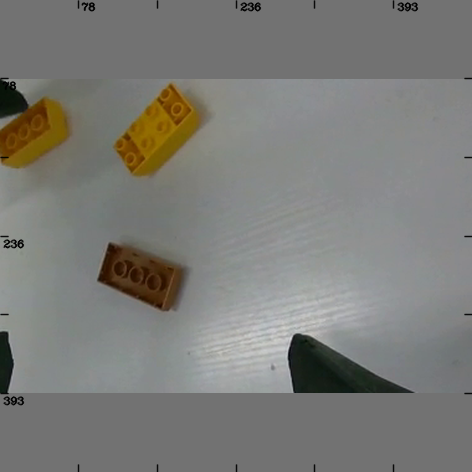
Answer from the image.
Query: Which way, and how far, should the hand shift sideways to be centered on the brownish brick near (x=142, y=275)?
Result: Left 1.3 cm.
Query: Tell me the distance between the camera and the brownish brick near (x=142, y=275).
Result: Approx. 35.4 cm.
